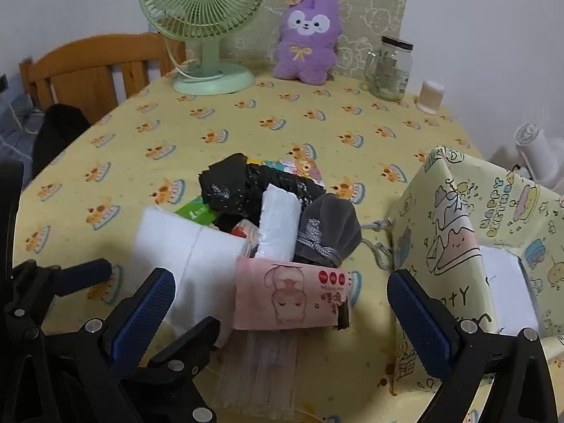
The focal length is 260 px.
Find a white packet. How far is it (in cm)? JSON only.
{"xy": [278, 223], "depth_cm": 16.3}
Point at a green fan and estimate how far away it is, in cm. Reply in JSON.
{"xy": [207, 8], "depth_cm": 30.1}
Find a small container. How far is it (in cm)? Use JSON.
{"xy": [430, 96], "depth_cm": 46.8}
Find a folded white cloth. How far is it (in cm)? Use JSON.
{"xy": [187, 250], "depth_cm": 14.6}
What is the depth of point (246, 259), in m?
0.136
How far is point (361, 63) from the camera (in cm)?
55.9
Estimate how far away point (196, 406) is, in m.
0.069
